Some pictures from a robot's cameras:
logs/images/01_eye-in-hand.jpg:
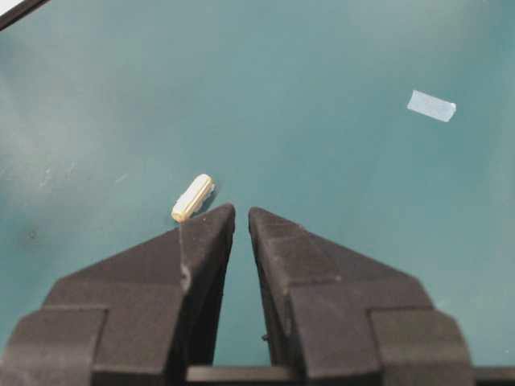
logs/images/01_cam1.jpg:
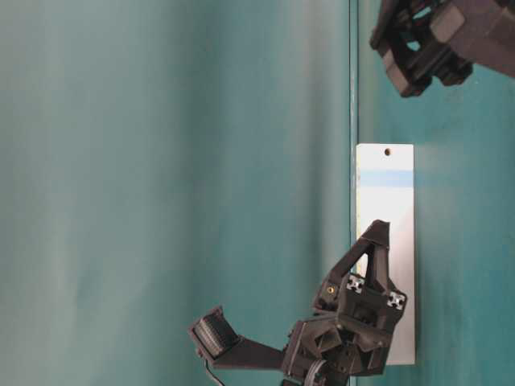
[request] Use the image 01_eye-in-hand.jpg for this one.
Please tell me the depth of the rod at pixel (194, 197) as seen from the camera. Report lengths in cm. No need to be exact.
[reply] 23 cm
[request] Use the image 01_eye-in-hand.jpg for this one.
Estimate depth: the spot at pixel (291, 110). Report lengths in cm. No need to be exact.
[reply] 28 cm
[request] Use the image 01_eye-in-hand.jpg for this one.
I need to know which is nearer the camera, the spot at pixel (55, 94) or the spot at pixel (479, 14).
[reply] The spot at pixel (55, 94)
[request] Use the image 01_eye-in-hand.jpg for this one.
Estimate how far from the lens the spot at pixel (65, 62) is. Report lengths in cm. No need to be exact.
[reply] 27 cm
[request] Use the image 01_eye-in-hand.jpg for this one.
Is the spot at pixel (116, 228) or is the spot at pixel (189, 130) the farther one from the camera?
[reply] The spot at pixel (189, 130)
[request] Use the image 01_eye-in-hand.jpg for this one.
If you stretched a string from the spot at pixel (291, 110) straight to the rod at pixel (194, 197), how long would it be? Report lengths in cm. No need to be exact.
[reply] 8 cm
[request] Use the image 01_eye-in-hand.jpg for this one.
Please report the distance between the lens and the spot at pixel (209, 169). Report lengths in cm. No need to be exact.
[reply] 25 cm
